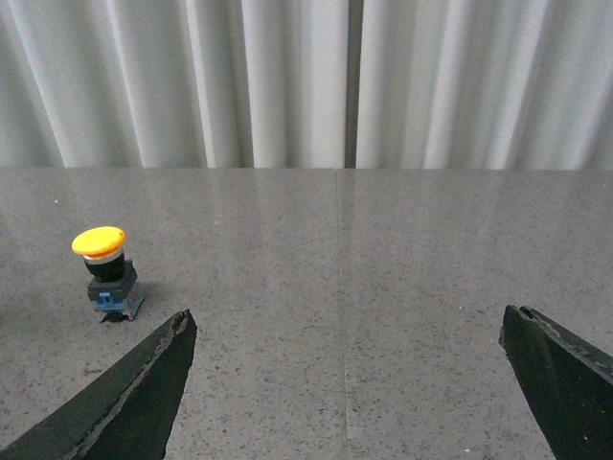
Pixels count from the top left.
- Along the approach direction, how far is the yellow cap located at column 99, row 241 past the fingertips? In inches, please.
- About 6.9 in
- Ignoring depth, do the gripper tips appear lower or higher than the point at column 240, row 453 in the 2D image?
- Higher
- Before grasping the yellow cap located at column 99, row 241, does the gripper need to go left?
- Yes
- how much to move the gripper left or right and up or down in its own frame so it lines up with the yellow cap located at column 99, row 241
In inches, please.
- Left: 6.7 in; down: 3.2 in
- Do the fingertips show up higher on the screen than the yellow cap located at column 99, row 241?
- No
